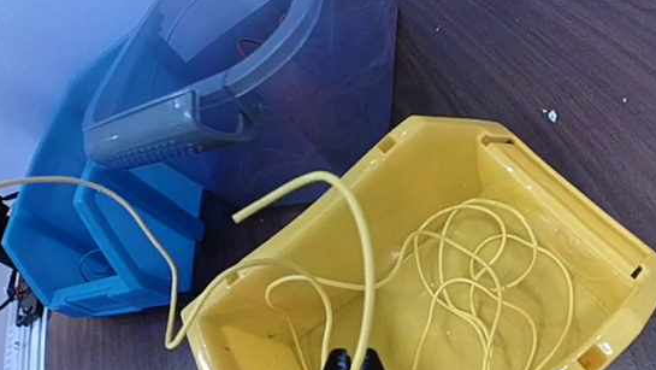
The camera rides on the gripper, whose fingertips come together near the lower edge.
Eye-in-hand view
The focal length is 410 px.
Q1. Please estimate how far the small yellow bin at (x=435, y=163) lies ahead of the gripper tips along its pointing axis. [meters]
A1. Approximately 0.101 metres

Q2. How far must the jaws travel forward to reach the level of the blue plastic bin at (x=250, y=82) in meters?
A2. Approximately 0.087 metres

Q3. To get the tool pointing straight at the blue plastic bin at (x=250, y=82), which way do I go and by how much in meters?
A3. Left 0.039 metres; up 0.049 metres

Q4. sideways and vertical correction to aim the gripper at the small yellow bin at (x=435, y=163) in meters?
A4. Right 0.038 metres; up 0.009 metres

